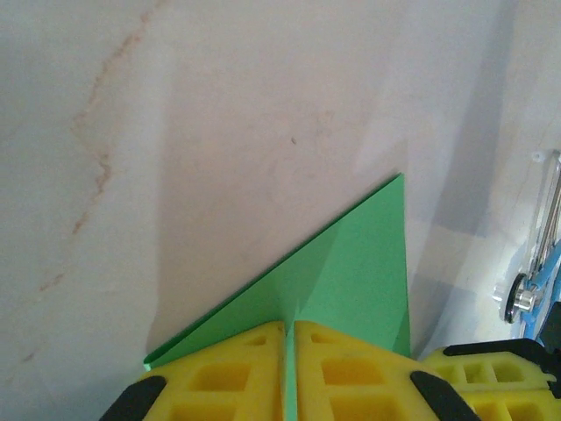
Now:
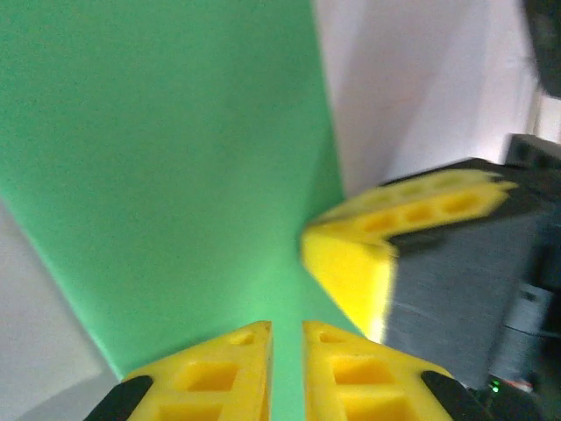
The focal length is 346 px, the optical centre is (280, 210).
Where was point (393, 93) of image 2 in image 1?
[451, 255]
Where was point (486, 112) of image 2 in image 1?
[518, 221]
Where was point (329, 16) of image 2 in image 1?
[415, 230]
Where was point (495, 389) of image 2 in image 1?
out of view
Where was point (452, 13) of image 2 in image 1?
[499, 165]
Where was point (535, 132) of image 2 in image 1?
[556, 215]
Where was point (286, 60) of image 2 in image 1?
[384, 281]
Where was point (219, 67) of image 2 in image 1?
[343, 315]
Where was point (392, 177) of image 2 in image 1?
[444, 318]
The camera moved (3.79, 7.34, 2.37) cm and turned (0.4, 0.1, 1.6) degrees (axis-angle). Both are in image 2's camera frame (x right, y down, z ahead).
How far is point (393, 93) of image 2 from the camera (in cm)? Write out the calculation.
In image 1: (451, 255)
Lens distortion: small
Corrected for the turn = (451, 255) rotated by (-0.4, -0.1, -1.6) degrees = (452, 253)
Shift in y = 253 − 93 = 160 px
Pixels from centre = 253 − 210 = 43 px
Depth = (focal length × move down − pixels from centre × move ahead) ÷ shift = (346 × 7.34 − 43 × 2.37) ÷ 160 = (2539.64 − 101.91) ÷ 160 = 2437.73 ÷ 160 = 15.2 cm
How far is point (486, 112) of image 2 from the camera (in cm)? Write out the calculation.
In image 1: (518, 221)
Lens distortion: small
Corrected for the turn = (518, 221) rotated by (-0.4, -0.1, -1.6) degrees = (517, 217)
Shift in y = 217 − 112 = 105 px
Pixels from centre = 217 − 210 = 7 px
Depth = (focal length × move down − pixels from centre × move ahead) ÷ shift = (346 × 7.34 − 7 × 2.37) ÷ 105 = (2539.64 − 16.59) ÷ 105 = 2523.05 ÷ 105 = 24.0 cm
